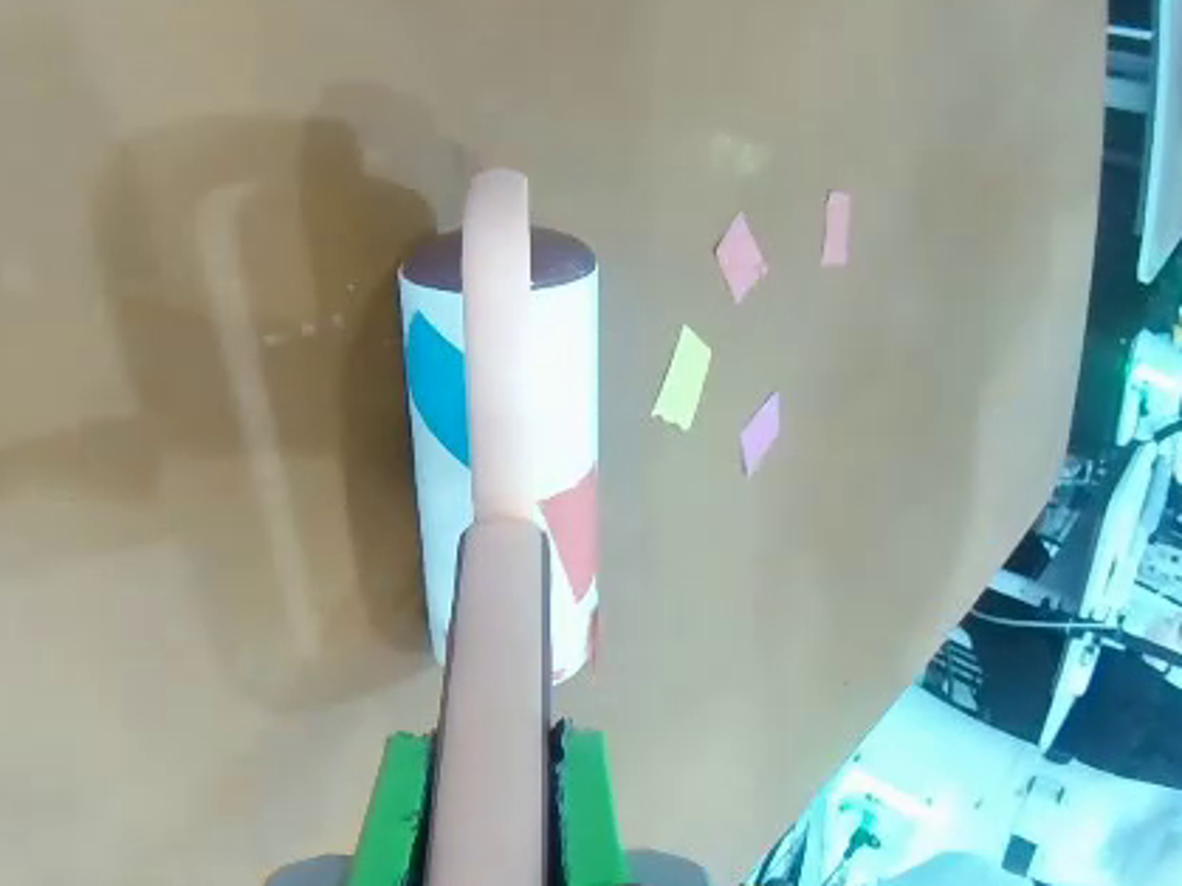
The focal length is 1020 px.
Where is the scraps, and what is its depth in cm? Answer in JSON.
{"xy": [681, 373], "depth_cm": 32.0}
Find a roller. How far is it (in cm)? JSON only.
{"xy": [497, 433], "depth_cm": 18.0}
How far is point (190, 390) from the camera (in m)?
0.196
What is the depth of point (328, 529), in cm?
23.4
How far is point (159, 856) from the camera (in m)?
0.223
